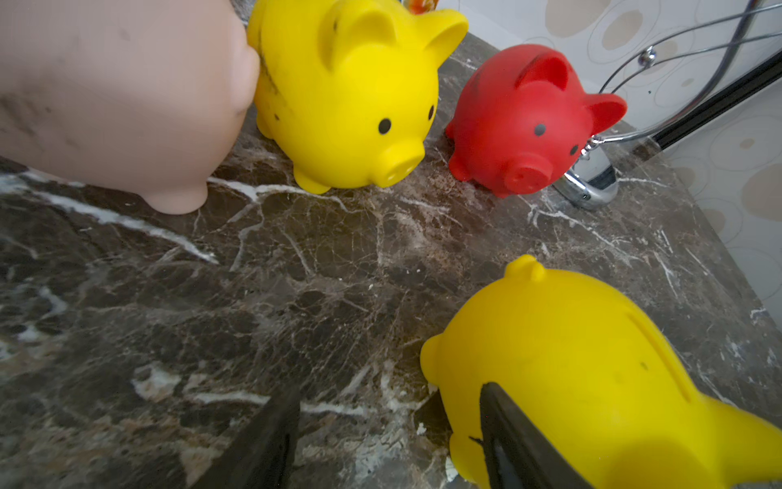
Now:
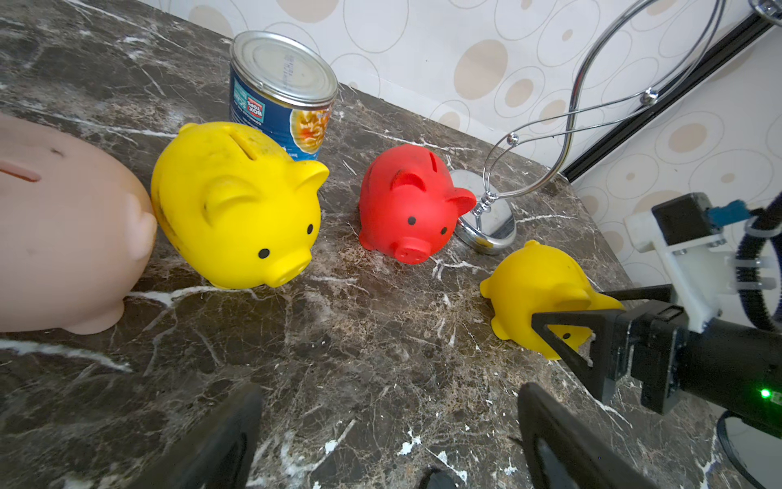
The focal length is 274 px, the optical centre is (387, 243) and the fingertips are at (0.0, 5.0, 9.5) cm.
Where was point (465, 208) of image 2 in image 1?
[603, 123]
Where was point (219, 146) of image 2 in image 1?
out of view
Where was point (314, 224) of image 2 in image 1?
[434, 108]
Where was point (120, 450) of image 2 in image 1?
[208, 348]
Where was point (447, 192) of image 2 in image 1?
[586, 97]
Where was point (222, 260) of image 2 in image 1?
[336, 127]
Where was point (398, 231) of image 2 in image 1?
[517, 144]
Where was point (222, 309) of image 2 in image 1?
[310, 215]
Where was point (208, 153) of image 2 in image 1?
out of view
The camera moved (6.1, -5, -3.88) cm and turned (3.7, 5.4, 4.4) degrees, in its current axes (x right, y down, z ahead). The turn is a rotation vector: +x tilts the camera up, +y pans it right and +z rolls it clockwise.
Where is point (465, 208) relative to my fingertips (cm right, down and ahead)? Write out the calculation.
In image 1: (603, 123)
Lens distortion: small
With the camera's turn undone = (603, 123) rotated by (-3.7, -5.4, -4.4) degrees = (551, 137)
Shift in x = 551 - 465 = 86 px
Pixels from centre = 551 - 387 = 164 px
Depth = (focal length * move right - pixels from centre * move ahead) / shift = (274 * 6.1 - 164 * (-3.88)) / 86 = (1671.4 - (-636.32)) / 86 = 2307.72 / 86 = 26.8 cm
Right of the camera: about 7.7 cm
Down from the camera: about -3.2 cm
Offset = (right, down, depth) - fingertips = (7.7, -3.2, 26.8) - (0.0, 5.0, 9.5) = (7.7, -8.2, 17.3) cm
Is that point where the fingertips would close? no
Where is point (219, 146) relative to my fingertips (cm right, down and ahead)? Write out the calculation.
In image 1: out of view, so can't triangulate
Estimated depth: about 17.0 cm
Right of the camera: about -10.4 cm
Down from the camera: about -5.7 cm
Offset = (right, down, depth) - fingertips = (-10.4, -5.7, 17.0) - (0.0, 5.0, 9.5) = (-10.4, -10.7, 7.5) cm
Is that point where the fingertips would close? no
